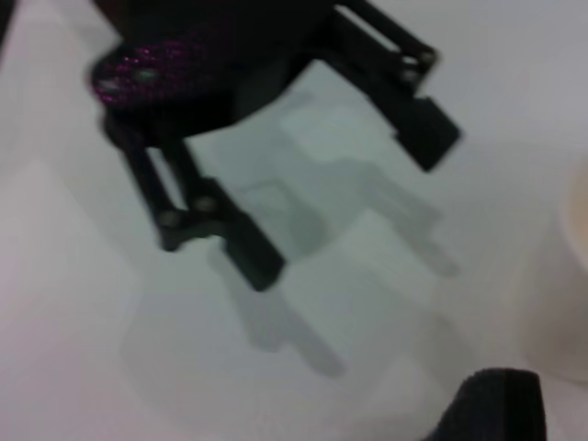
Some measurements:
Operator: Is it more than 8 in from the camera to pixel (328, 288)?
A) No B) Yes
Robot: B)
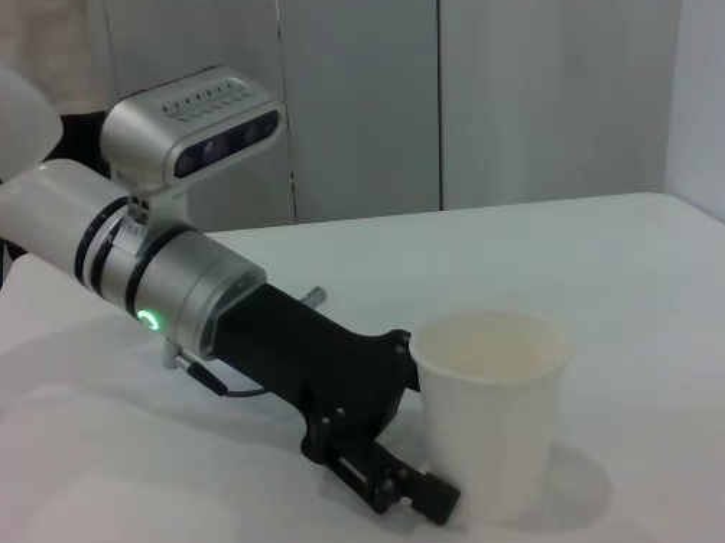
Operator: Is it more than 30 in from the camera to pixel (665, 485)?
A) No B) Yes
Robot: A)
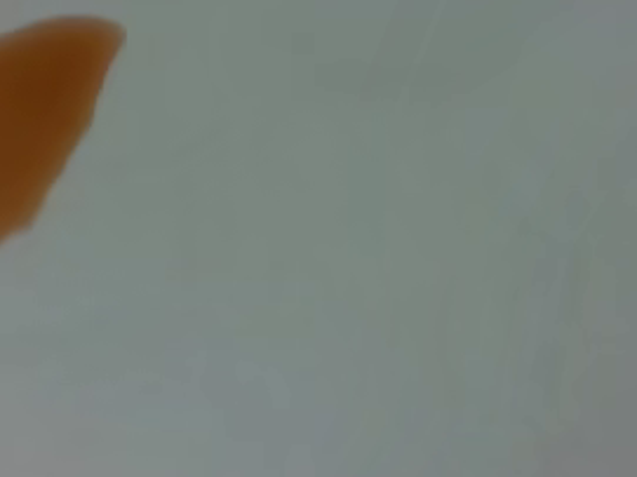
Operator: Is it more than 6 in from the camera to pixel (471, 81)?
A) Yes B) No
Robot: A)
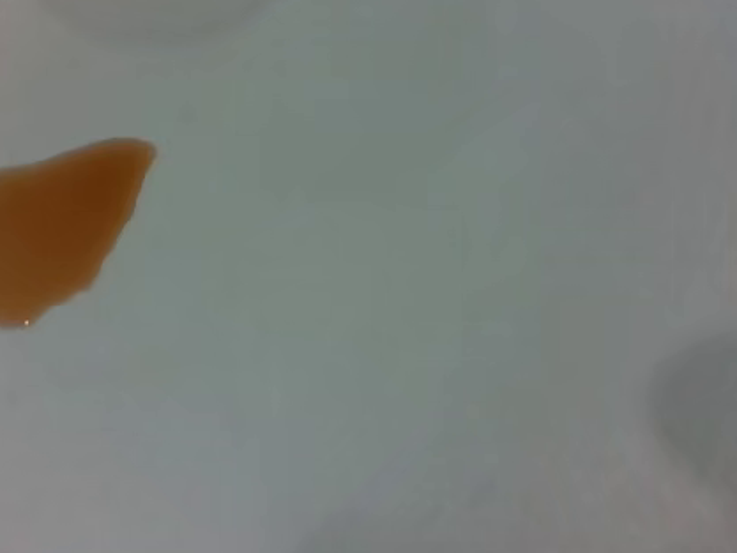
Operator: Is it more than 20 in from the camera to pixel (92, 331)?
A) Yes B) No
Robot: B)
